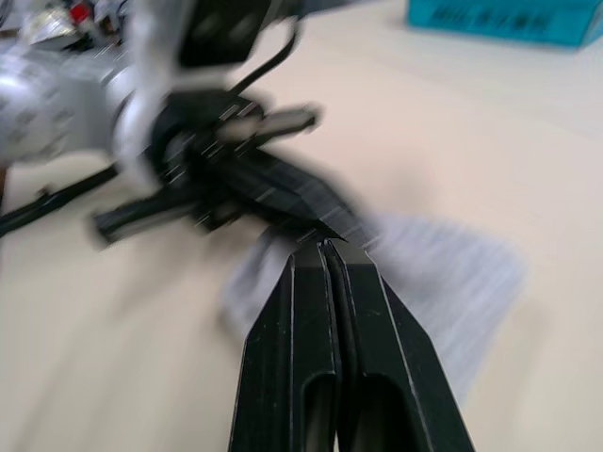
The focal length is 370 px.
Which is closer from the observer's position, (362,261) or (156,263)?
(362,261)

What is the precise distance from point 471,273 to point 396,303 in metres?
0.07

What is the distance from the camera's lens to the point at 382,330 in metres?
0.06

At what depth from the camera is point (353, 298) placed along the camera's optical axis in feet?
0.22

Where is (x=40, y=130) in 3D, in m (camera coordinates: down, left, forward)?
(-0.047, 0.137, 0.192)

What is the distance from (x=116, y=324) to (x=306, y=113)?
134 millimetres

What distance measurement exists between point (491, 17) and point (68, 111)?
47.7 cm

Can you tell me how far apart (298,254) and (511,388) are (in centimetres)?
9.6

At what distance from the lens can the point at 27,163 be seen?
20.7cm

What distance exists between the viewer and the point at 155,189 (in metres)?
0.16

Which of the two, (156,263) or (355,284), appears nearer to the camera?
(355,284)

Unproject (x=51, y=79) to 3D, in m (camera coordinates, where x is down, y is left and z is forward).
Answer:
(-0.072, 0.129, 0.188)

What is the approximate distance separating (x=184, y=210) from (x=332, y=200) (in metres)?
0.07

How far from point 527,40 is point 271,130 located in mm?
418

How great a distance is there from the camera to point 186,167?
0.522 feet

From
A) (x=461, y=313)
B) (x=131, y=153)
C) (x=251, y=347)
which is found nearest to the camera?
(x=251, y=347)

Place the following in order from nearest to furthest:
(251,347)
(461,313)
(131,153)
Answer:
(251,347)
(461,313)
(131,153)

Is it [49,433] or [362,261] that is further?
[49,433]

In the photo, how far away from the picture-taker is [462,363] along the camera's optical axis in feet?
0.40

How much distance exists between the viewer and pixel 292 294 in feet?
0.23

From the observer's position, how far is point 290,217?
0.458 feet

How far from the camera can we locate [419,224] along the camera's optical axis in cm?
15.6

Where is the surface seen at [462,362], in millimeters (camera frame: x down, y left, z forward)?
(48, -53, 123)
